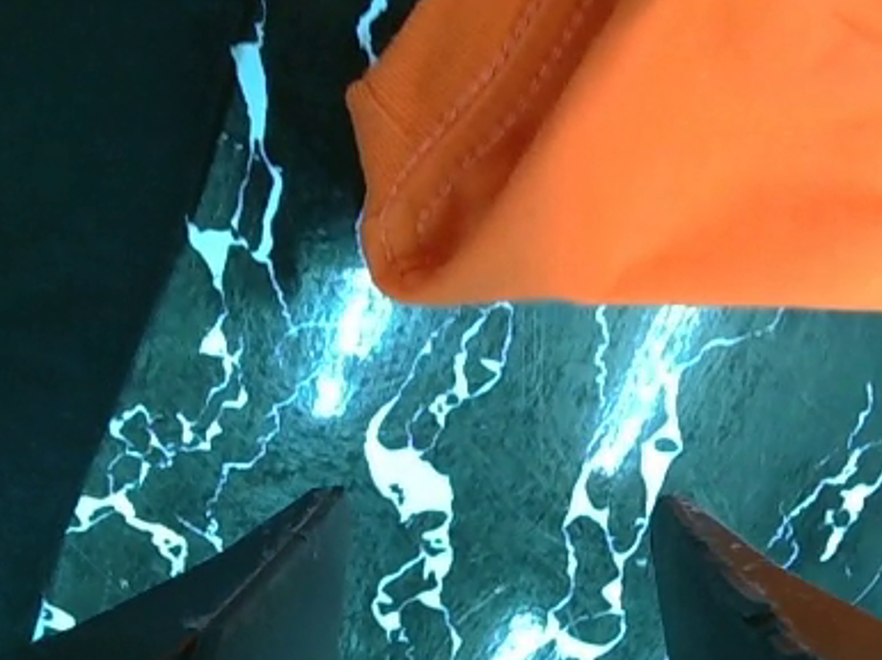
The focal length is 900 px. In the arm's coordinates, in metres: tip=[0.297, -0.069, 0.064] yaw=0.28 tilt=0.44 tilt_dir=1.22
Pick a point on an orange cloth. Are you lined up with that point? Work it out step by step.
Orange cloth: pixel (807, 76)
Going straight down, the gripper lands at: (435, 370)
Gap right in the image: about 0.065 m
Gap up in the image: about 0.063 m
Image right, in the arm's axes = (cos(yaw), sin(yaw)) = (cos(0.28), sin(0.28)) = (0.961, 0.276)
Image up, in the arm's axes = (-sin(yaw), cos(yaw)) = (-0.276, 0.961)
Move = gap right * image right + gap up * image up = 0.065 * (0.961, 0.276) + 0.063 * (-0.276, 0.961) = (0.045, 0.078) m
New position = tip + move = (0.297, -0.069) + (0.045, 0.078) = (0.342, 0.009) m
Distance to move = sqrt(0.045^2 + 0.078^2) = 0.090 m
Lined up (within 0.02 m)? 0.090 >= 0.02, so no
